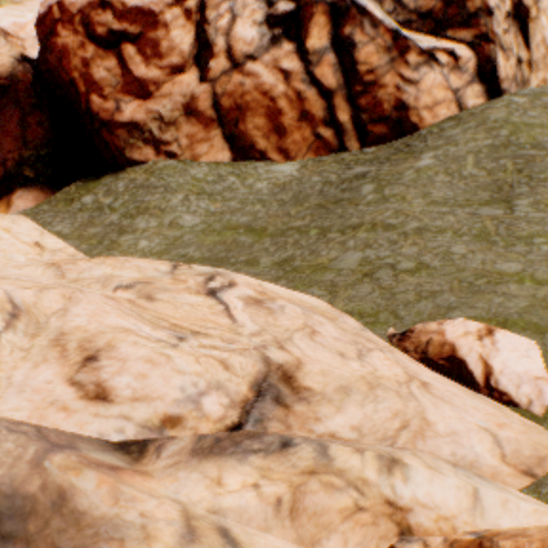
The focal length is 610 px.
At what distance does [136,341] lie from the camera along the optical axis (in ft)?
33.2

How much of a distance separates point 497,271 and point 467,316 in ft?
9.91

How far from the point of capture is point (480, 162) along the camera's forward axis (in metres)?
27.8

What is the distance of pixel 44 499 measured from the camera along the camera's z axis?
20.1 feet

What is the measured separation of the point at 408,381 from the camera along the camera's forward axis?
11.7 meters

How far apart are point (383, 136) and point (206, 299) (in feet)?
80.2

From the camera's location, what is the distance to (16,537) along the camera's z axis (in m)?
5.74

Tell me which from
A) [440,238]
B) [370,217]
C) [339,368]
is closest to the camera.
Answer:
[339,368]

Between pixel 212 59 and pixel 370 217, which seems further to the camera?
pixel 212 59

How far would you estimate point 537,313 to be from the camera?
15.8 m

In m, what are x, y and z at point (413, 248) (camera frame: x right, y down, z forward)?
(4.64, -0.75, 20.97)

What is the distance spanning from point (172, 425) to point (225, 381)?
1319mm

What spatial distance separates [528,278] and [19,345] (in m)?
13.8

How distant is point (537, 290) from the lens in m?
17.0

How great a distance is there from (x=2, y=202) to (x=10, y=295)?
30038 millimetres

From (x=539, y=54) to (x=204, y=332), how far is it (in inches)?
1454

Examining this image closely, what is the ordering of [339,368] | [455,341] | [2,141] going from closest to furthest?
[339,368]
[455,341]
[2,141]

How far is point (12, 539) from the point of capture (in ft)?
18.8

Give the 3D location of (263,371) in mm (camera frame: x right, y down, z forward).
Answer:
(-203, 1800, 10826)

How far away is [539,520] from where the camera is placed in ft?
25.8

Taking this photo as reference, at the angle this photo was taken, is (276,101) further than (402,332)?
Yes

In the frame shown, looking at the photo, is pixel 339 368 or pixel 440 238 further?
pixel 440 238

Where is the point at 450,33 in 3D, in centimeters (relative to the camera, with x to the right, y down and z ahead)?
(981, -1333, 3666)
